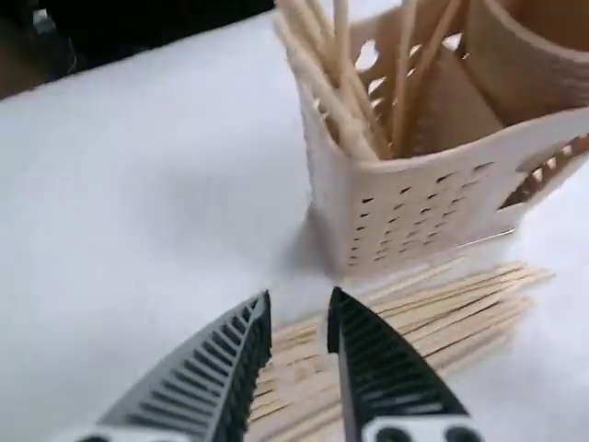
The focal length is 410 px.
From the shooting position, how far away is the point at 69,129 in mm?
356

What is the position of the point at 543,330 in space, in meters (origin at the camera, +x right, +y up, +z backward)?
(0.153, -0.066, -0.256)

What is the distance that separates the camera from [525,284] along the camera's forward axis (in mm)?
268

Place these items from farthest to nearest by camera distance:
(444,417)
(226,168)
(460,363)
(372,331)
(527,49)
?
1. (226,168)
2. (460,363)
3. (527,49)
4. (372,331)
5. (444,417)

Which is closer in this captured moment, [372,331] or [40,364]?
[372,331]

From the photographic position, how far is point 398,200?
0.18 m

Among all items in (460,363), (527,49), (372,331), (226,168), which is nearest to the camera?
(372,331)

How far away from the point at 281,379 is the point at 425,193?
0.15 meters

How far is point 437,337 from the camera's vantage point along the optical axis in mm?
259

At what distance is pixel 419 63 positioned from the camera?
20.9 centimetres

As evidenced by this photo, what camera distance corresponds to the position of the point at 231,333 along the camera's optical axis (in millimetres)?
107

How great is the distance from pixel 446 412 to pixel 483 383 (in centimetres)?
19.4

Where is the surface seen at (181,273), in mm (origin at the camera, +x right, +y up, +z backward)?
(-79, -36, -291)

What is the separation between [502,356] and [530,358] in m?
0.02

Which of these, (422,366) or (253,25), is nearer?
(422,366)

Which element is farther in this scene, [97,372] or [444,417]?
[97,372]

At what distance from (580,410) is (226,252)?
0.23m

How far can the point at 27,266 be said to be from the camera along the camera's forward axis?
30.3cm

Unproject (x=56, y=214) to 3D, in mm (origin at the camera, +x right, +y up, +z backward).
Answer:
(-183, 6, -320)

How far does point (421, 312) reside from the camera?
0.872 feet

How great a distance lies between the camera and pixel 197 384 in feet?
0.29

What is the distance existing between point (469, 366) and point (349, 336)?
0.18 m

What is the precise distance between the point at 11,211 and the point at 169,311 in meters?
0.16
